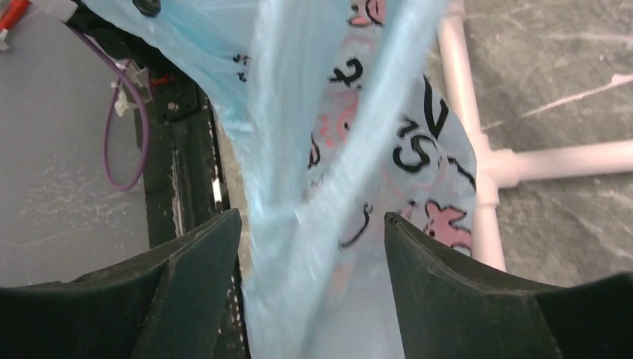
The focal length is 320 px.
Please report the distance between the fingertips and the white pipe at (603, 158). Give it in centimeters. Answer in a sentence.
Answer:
I estimate 26.5 cm.
